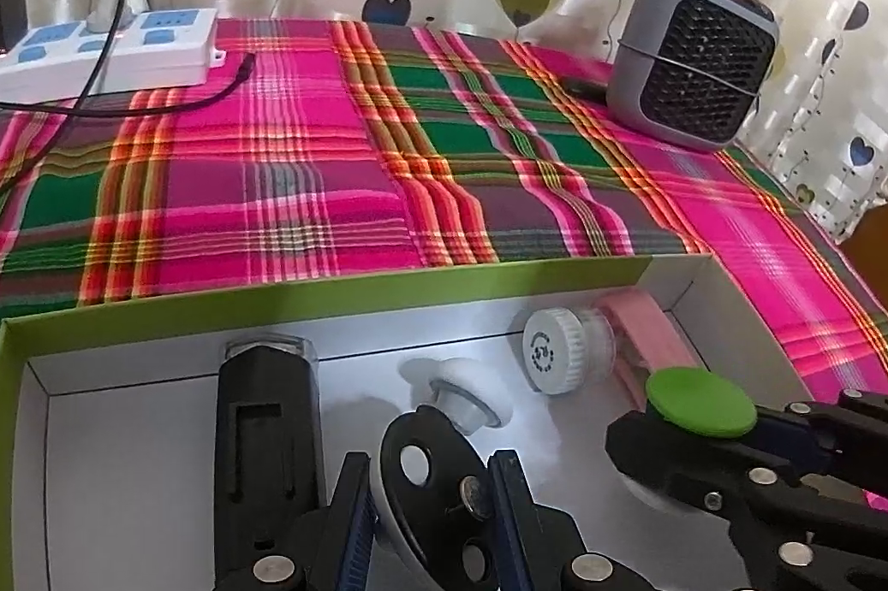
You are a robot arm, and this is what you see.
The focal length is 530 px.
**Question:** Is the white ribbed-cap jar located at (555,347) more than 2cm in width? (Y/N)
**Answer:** Y.

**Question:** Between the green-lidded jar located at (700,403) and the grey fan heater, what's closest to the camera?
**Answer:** The green-lidded jar is nearer.

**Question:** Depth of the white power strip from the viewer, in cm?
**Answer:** The camera is 23.3cm from the white power strip.

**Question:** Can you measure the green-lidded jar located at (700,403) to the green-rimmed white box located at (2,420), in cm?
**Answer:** About 17.7cm, straight-line.

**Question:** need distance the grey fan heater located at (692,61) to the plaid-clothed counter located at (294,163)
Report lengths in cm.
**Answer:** It's about 26.7cm.

